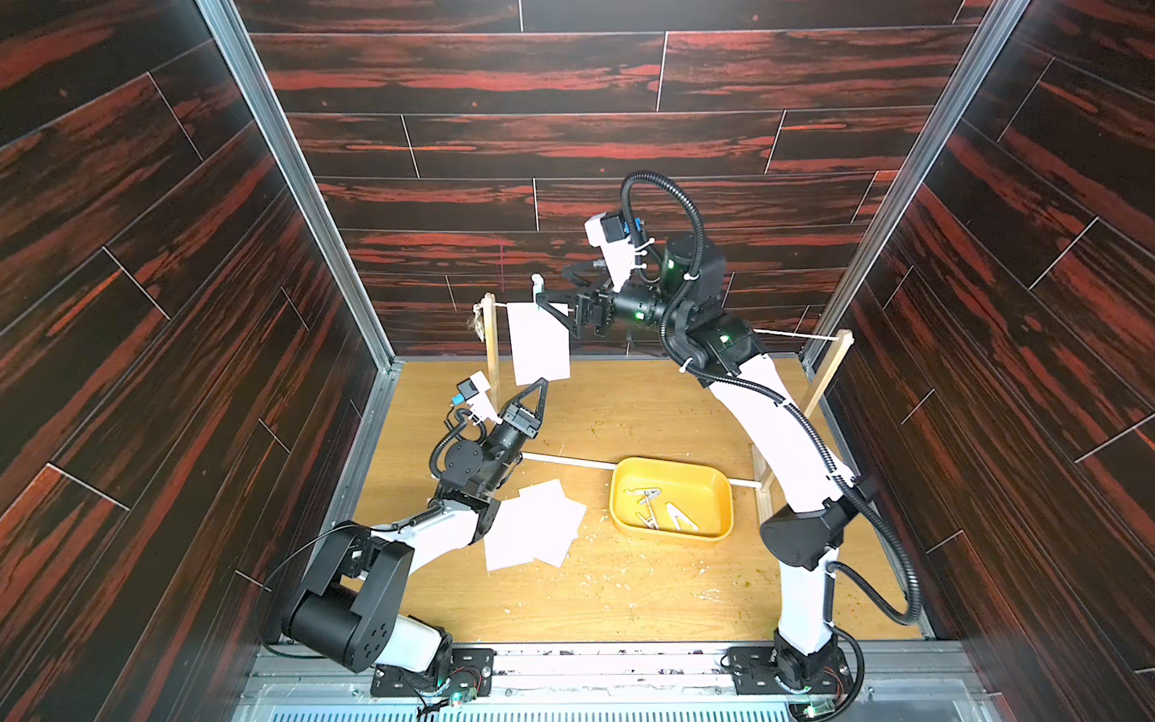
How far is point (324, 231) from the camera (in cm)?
93.2
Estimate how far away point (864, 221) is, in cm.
95.1
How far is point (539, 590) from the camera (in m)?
0.85
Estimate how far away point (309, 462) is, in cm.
92.1
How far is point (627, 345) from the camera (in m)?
1.23
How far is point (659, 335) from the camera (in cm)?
53.9
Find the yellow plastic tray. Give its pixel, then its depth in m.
(660, 497), 0.961 m
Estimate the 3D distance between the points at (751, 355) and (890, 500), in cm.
69.5
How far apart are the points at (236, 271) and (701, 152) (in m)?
0.84
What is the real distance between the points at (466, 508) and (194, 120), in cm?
69.1
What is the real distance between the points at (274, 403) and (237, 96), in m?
0.52
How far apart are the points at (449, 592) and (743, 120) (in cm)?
102.4
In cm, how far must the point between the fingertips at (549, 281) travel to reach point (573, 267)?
4.8
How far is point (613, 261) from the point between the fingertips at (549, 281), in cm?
11.1
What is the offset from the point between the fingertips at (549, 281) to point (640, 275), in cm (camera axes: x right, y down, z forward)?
12.0, 0.8, -5.7
